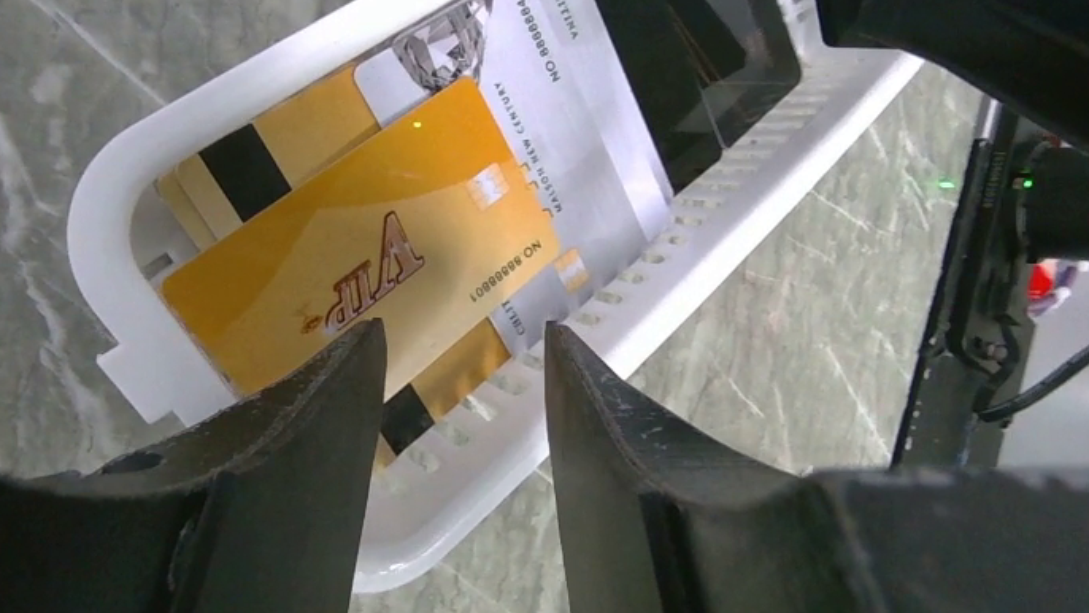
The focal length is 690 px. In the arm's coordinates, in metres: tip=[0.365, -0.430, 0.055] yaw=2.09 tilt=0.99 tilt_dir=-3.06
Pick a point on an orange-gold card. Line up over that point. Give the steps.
Orange-gold card: pixel (404, 242)
Where the gripper would land: (417, 324)
Error right in the picture ≈ -0.005 m
Error up in the picture ≈ 0.020 m
Picture right, in the arm's axes = (cos(yaw), sin(yaw)) = (cos(2.09), sin(2.09)) = (-0.496, 0.868)
Picture up, in the arm's axes = (-sin(yaw), cos(yaw)) = (-0.868, -0.496)
Move = error right × picture right + error up × picture up = -0.005 × (-0.496, 0.868) + 0.020 × (-0.868, -0.496) = (-0.015, -0.014) m
Goal = tip + move = (0.365, -0.430) + (-0.015, -0.014) = (0.350, -0.444) m
Distance to move = √((-0.015)² + (-0.014)²) = 0.021 m
Lined up before the move (within 0.02 m)? 0.021 ≥ 0.02, so no
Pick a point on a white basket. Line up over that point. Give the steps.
White basket: pixel (473, 458)
Where the gripper would land: (417, 324)
Error right in the picture ≈ 0.009 m
Error up in the picture ≈ -0.031 m
Picture right, in the arm's axes = (cos(yaw), sin(yaw)) = (cos(2.09), sin(2.09)) = (-0.496, 0.868)
Picture up, in the arm's axes = (-sin(yaw), cos(yaw)) = (-0.868, -0.496)
Move = error right × picture right + error up × picture up = 0.009 × (-0.496, 0.868) + (-0.031) × (-0.868, -0.496) = (0.022, 0.023) m
Goal = tip + move = (0.365, -0.430) + (0.022, 0.023) = (0.387, -0.407) m
Distance to move = √(0.022² + 0.023²) = 0.032 m
Lined up before the move (within 0.02 m)? 0.032 ≥ 0.02, so no
